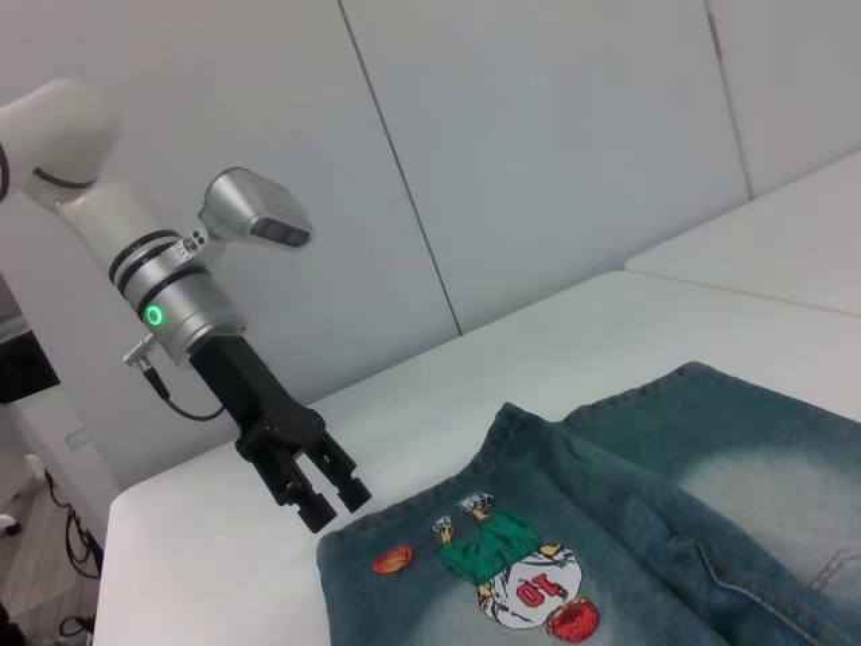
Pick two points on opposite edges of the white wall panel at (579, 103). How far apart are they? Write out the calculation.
Real span ≈ 36.6 cm
Opposite edges: (404, 166), (714, 55)
Span in pixels = sqrt((714 - 404)^2 + (166 - 55)^2) = 329 px
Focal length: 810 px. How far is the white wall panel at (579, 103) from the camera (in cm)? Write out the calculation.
Depth = focal length * real span / span in pixels = 810 * 36.6 / 329 = 90.1 cm
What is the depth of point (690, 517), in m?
0.402
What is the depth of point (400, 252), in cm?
86.1
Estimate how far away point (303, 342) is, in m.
0.856
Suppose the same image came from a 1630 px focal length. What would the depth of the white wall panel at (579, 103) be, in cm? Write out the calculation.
Depth = focal length * real span / span in pixels = 1630 * 36.6 / 329 = 181.3 cm
